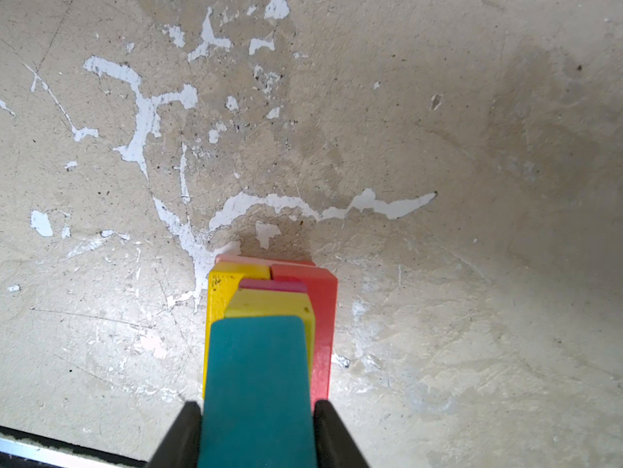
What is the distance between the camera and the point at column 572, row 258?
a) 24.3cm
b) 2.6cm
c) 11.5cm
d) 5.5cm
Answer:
a
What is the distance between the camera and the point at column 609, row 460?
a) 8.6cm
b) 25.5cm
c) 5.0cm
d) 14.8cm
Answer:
b
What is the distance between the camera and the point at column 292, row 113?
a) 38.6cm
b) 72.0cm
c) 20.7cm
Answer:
c
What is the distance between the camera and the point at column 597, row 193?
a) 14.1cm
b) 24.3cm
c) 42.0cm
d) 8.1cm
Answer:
b
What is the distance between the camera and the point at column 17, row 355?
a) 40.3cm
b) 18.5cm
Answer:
b
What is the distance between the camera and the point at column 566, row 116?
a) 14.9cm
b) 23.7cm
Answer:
b
